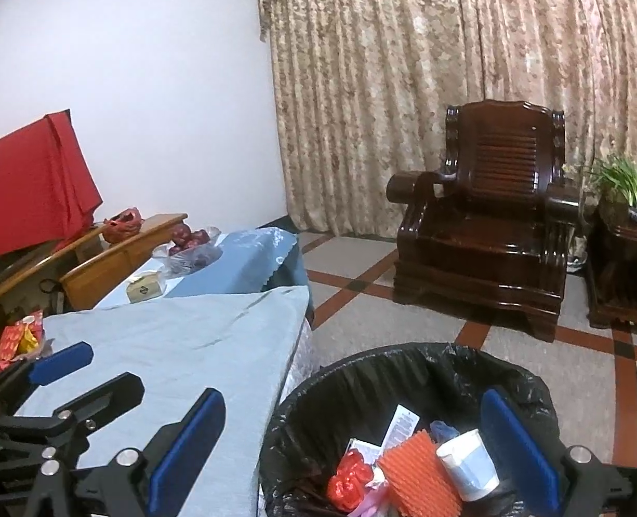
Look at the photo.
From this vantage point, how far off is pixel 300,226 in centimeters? 294 centimeters.
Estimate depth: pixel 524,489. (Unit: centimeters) 6 centimeters.
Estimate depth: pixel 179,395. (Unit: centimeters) 47 centimeters.
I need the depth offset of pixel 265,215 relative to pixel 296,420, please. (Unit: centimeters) 242 centimeters.
